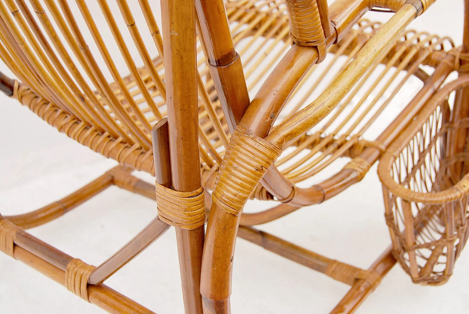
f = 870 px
what is distance of the cane wrapping at joint at column 242, row 169 to the camera
Use centimeters. 80.4
how long is the cane wrapping at joint at column 242, row 169 actually, not in the image
Use centimeters. 7.4
How far away from the viewer does the dark brown bamboo segment at column 155, row 223 sit in centimeters? 88.7
